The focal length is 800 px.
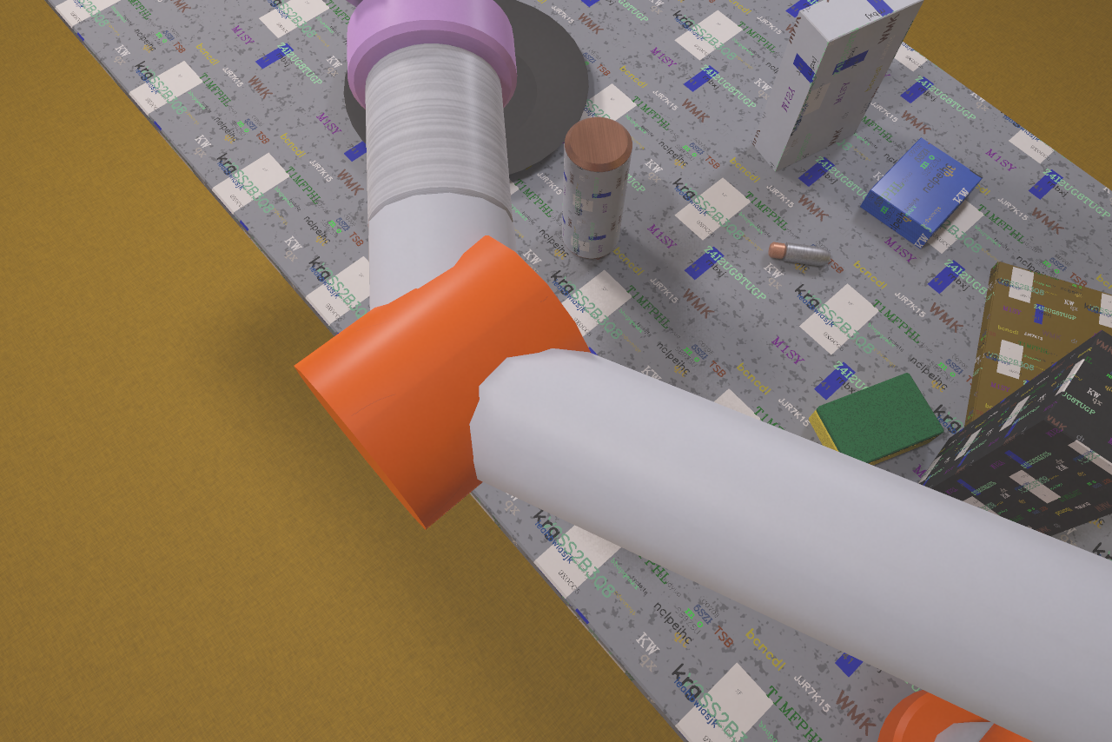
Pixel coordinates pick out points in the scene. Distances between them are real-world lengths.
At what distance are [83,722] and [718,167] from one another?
116.2 cm

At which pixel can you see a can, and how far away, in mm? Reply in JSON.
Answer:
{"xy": [594, 185], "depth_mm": 629}

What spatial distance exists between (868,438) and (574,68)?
1.499 feet

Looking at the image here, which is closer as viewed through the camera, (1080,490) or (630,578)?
(1080,490)

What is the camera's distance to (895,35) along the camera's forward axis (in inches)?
26.37

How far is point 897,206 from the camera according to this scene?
0.726 meters

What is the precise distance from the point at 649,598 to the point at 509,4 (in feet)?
2.009

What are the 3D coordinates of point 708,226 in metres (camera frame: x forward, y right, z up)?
(0.748, 0.142, 0.135)

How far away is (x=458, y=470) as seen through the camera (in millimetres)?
300

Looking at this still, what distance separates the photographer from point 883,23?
0.643 m

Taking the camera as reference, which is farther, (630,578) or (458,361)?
(630,578)

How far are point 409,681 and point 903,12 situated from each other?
104.7 centimetres

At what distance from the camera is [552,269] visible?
0.728 metres

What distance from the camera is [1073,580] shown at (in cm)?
24.5

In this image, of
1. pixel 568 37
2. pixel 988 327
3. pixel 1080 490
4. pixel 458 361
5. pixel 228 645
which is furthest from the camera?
pixel 228 645

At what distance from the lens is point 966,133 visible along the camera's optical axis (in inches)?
31.31

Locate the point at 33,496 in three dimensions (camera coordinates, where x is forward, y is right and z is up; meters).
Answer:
(1.291, -0.842, -0.202)

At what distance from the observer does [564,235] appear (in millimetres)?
723
